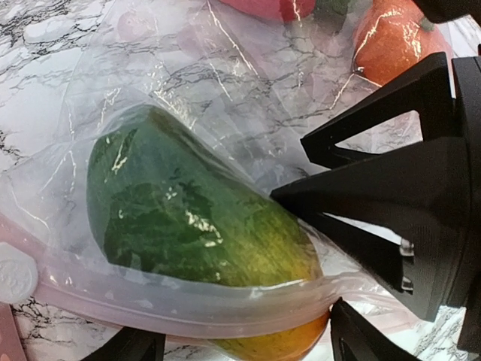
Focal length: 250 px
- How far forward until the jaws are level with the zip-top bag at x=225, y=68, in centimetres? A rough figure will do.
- Roughly 8 cm
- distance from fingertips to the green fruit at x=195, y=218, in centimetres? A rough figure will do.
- Roughly 5 cm
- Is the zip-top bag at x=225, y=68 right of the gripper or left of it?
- Left
